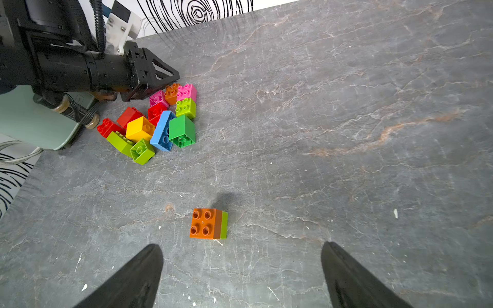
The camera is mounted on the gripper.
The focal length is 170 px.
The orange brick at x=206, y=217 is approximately 36 mm in width.
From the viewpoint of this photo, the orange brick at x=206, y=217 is 206 mm away.
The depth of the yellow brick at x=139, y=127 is 323 mm.
